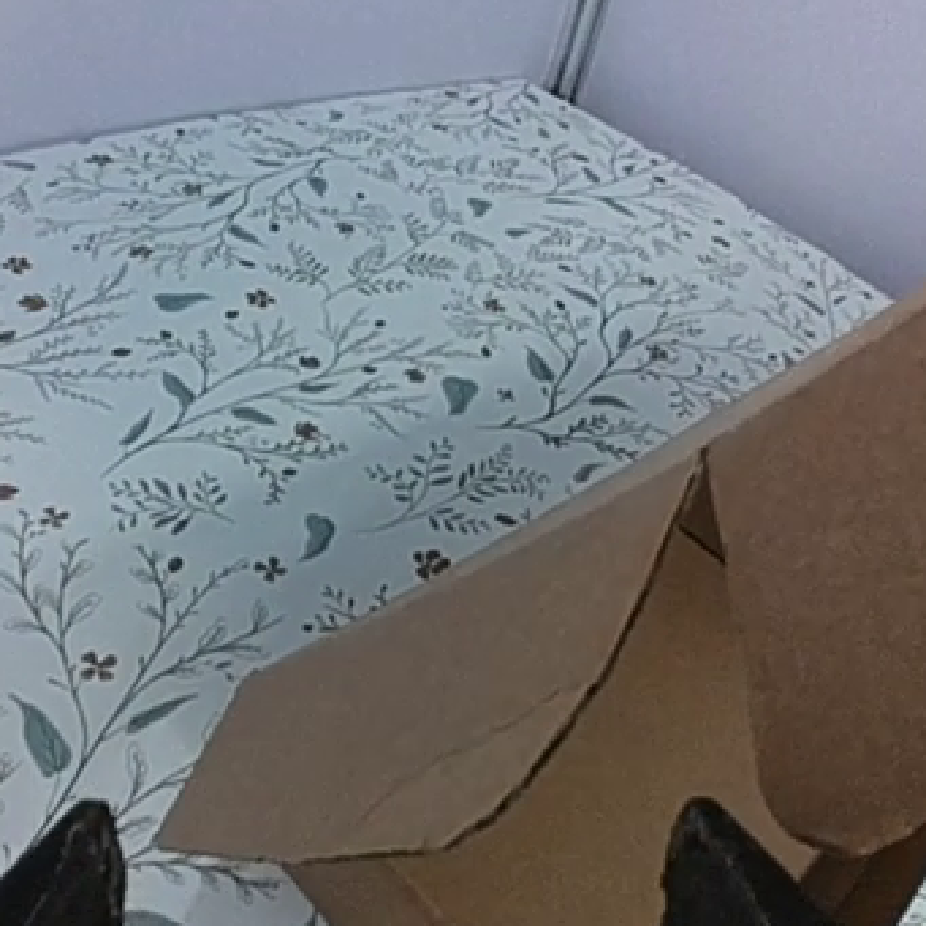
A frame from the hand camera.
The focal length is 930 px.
For a straight-on approach to the cardboard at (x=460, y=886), shift the end effector 2.0 cm to the right and 17.1 cm down.
The range from the camera to the cardboard is 26.4 cm.
